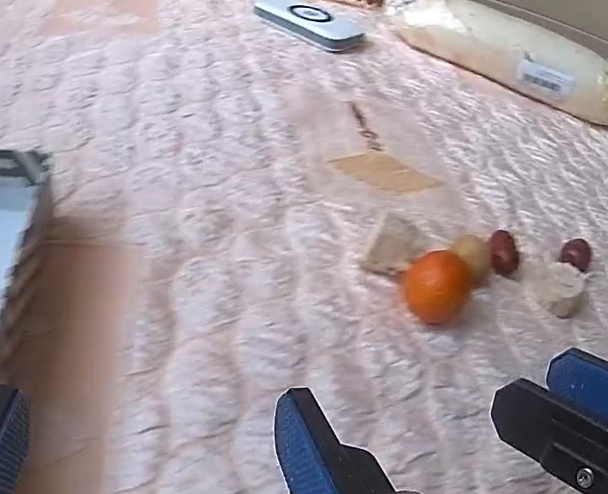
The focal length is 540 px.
The picture puts the spot at pixel (x=110, y=422) at a depth of 0.18 m.
The distance between the lens and the spot at pixel (x=194, y=158) is 0.30 m.
The camera sees the spot at pixel (x=569, y=239) at a depth of 0.34 m.
The range from the camera to the spot at pixel (x=595, y=454) is 0.11 m.
Straight-line distance, the spot at pixel (x=110, y=422) to the spot at pixel (x=523, y=273): 0.24 m.
